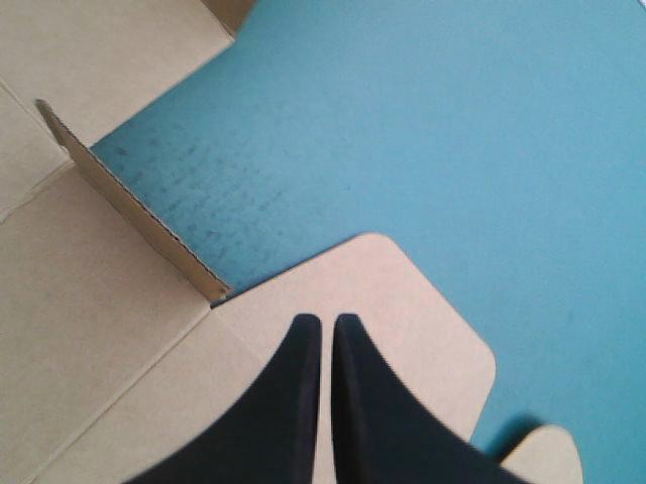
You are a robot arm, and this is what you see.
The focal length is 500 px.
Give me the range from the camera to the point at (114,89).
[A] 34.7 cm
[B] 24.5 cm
B
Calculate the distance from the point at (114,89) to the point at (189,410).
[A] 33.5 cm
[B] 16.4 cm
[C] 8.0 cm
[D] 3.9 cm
B
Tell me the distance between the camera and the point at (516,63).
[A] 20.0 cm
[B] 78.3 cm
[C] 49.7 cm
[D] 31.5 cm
D
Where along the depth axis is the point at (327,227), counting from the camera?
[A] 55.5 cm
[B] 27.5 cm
B
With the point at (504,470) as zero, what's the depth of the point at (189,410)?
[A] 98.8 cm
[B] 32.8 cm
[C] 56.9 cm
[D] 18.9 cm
D
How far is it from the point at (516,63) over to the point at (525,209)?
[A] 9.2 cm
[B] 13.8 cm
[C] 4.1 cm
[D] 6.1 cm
A
